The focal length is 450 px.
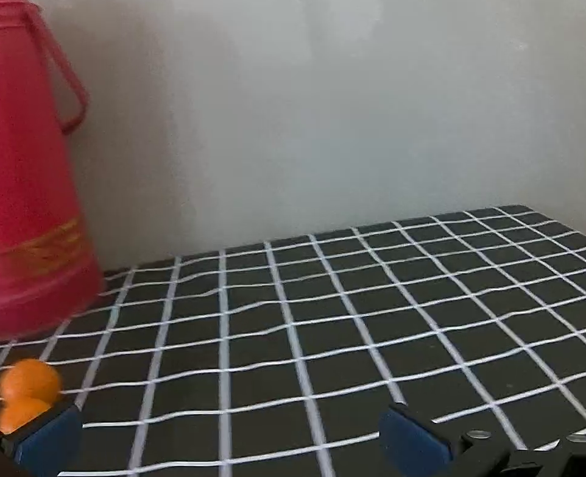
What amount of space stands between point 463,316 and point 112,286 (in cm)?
30.8

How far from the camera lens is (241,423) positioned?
0.21 m

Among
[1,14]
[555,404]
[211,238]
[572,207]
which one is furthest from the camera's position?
[572,207]

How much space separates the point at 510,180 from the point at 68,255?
1.607 ft

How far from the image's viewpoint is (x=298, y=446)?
0.20 m

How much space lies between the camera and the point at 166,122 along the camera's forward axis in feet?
1.44

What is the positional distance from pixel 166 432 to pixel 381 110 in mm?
383

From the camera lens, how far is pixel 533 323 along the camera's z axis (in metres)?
0.27

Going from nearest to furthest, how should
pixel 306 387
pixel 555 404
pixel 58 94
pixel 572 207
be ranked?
pixel 555 404 → pixel 306 387 → pixel 58 94 → pixel 572 207

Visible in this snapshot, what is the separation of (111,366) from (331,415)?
0.15 meters

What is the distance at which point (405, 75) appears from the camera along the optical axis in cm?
46.3

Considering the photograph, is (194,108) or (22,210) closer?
(22,210)

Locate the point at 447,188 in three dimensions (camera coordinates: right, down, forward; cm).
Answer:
(17.8, -6.0, 50.2)

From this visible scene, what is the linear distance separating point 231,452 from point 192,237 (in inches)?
12.02

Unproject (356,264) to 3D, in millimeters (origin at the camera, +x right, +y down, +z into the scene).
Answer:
(55, 22, 392)

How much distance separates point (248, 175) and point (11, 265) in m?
0.25

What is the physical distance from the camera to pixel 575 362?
0.731ft

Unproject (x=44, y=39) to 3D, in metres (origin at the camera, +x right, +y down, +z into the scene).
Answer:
(-0.202, -0.177, 0.320)

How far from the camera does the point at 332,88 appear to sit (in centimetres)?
45.6

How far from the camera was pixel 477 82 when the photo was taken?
476 millimetres

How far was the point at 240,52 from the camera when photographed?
0.43 m

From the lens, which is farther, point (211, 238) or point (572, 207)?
point (572, 207)
